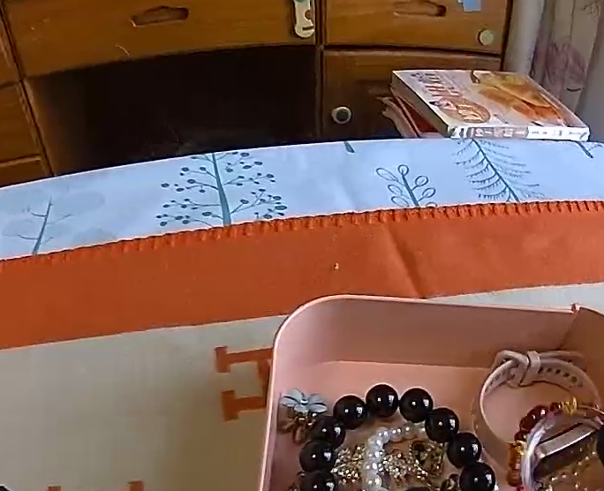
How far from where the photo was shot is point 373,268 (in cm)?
31.8

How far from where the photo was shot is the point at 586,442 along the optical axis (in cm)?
21.5

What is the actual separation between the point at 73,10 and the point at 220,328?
711 mm

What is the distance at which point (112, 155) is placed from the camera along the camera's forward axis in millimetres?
1173

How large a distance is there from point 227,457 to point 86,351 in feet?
0.325

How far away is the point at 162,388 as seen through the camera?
253 mm

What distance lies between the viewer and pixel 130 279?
307 mm

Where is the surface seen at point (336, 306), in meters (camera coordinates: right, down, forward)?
(0.016, 0.027, 0.240)

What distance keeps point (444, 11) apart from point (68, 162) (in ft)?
2.491

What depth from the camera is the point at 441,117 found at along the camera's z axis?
2.176ft

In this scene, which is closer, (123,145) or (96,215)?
(96,215)

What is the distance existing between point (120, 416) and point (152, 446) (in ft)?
0.079

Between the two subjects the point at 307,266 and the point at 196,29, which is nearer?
the point at 307,266

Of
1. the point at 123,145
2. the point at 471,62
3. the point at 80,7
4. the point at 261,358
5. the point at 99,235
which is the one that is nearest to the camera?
the point at 261,358

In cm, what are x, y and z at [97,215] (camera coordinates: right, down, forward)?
(-13.9, -2.3, 35.7)

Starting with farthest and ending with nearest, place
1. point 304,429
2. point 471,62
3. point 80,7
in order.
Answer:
point 471,62 > point 80,7 > point 304,429

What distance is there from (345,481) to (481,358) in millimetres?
99

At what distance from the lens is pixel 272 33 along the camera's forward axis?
0.845 meters

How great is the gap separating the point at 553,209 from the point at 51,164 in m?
0.870

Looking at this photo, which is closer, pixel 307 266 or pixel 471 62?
pixel 307 266

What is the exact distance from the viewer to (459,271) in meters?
0.319

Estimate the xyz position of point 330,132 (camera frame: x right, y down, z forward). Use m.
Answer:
(0.056, -0.206, 0.982)

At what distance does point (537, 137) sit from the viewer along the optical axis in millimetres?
678
